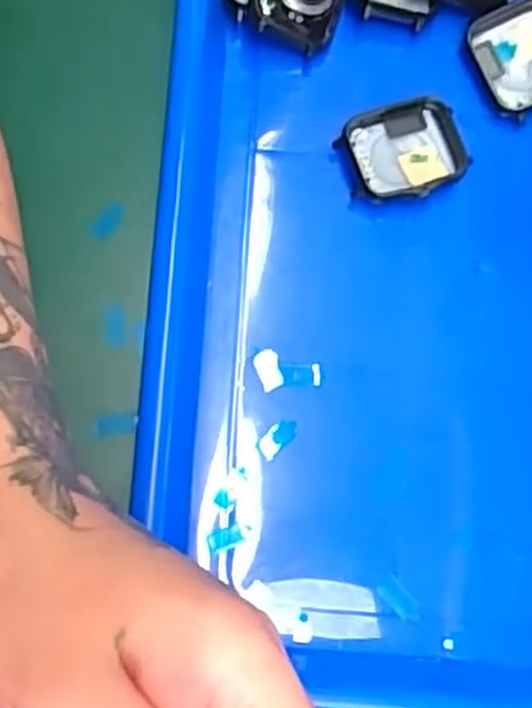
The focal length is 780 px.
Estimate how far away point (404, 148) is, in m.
0.30
